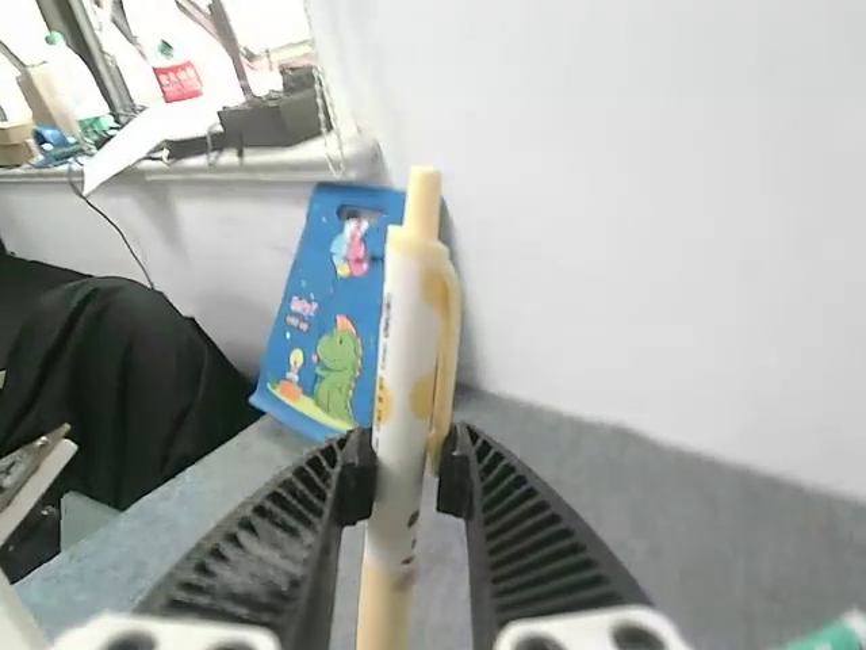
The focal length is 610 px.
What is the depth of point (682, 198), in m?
0.456
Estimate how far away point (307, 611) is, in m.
0.081
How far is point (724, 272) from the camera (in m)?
0.466
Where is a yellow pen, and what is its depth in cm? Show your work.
Pixel: (406, 312)
Edge pixels: (377, 407), (451, 412)
Apparent size = √((451 - 377)² + (412 - 407)²) = 74 px
Physical size ≈ 1.5 cm
Distance = focal length × physical size / apparent size = 610 × 1.5 / 74 = 12.4 cm
